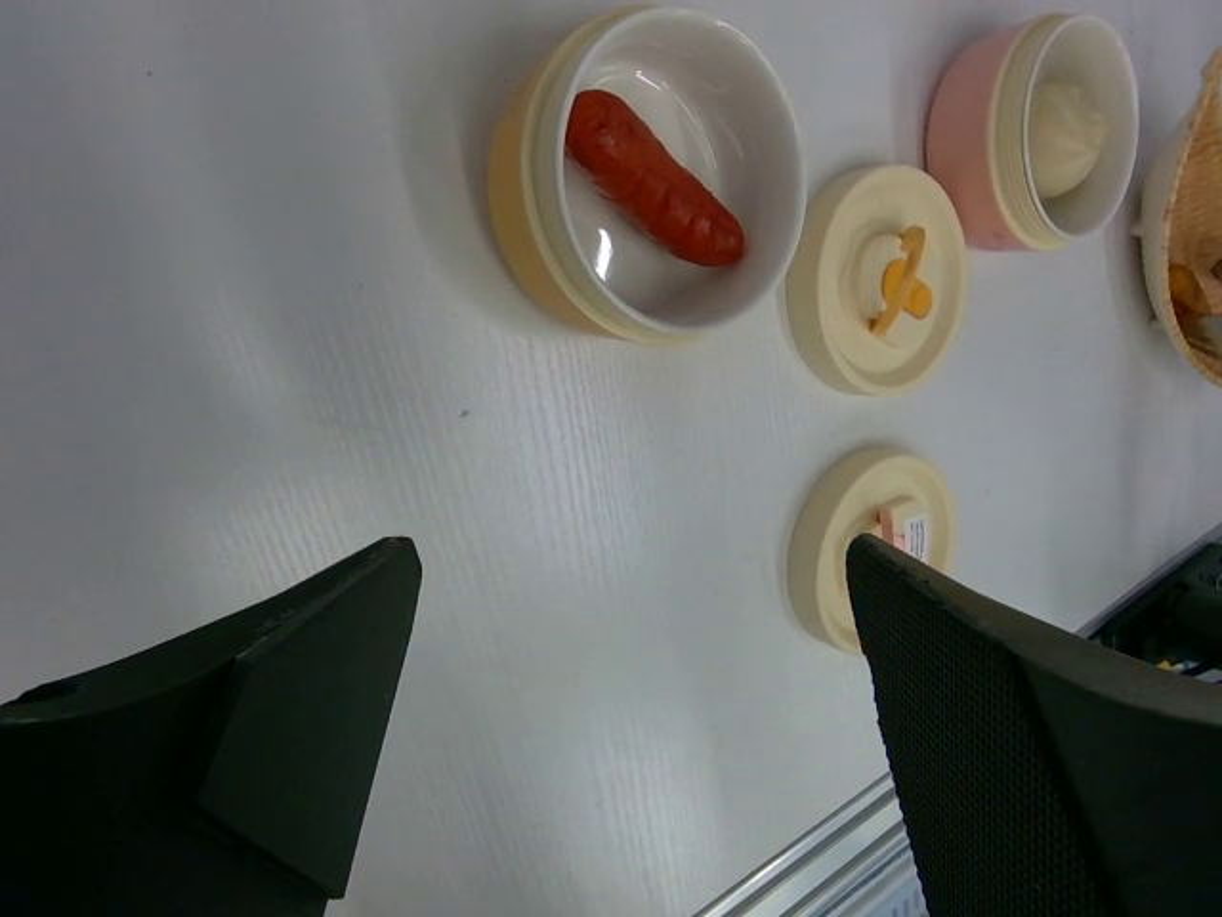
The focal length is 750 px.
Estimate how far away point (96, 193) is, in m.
0.214
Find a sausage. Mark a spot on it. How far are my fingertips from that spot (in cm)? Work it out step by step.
Where the fingertips would meet: pixel (625, 556), depth ≈ 14.9 cm
Sausage: pixel (613, 144), depth ≈ 24.4 cm
Ahead = object depth - fingertip depth = 24.4 - 14.9 = 9.5 cm
Right of the fingertips ≈ -0.3 cm
Down from the fingertips ≈ -12.3 cm
Distance = √(ahead² + right² + down²) = √(9.5² + (-0.3)² + (-12.3)²) = 15.5 cm
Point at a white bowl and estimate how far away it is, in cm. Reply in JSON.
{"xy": [694, 77], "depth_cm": 28.2}
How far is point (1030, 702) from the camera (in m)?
0.080
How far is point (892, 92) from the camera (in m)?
0.377
